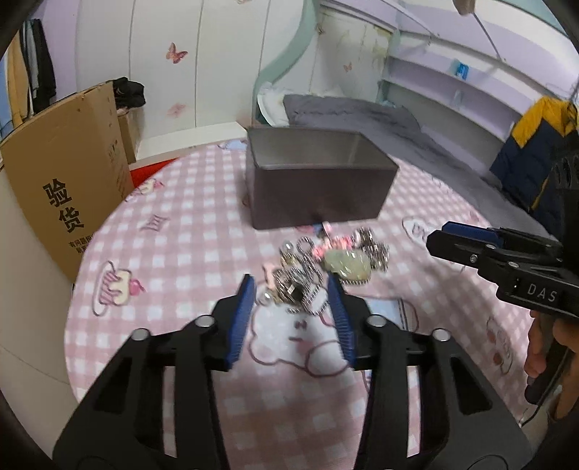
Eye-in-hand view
Operator: Depth reading at the point at (x=361, y=274)? No need to be exact.
Robot: about 17 centimetres
Operator: Find the distance between the point at (x=229, y=42) and the camera. No need to be exact.
Robot: about 93 centimetres
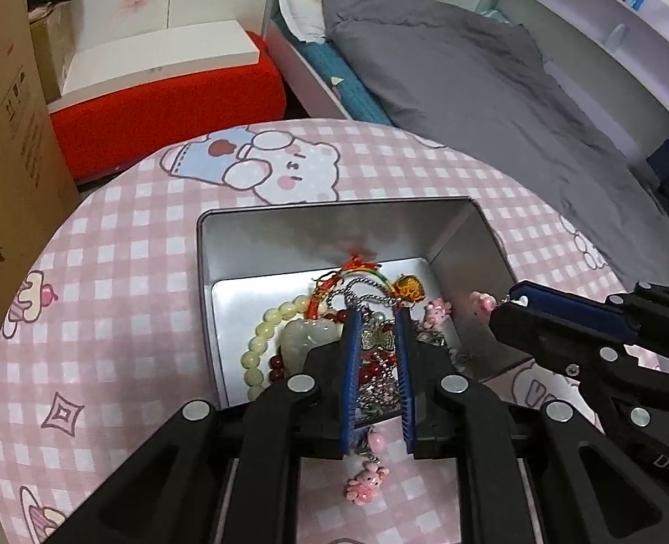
Operator: Depth reading at the point at (x=498, y=145)? No need to be exact.
Robot: about 69 centimetres
Operator: Find the distance between the point at (x=468, y=32) and the camera. No need to be exact.
Robot: about 97 centimetres
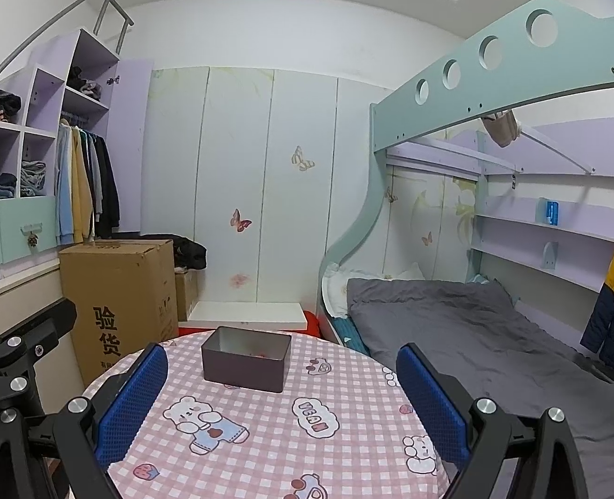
Operator: Depth reading at the point at (x=434, y=167)? No need to be exact.
Robot: about 172 centimetres
Operator: Find the distance between the point at (x=99, y=119) and the camera. No need to be exact.
Robot: about 127 centimetres
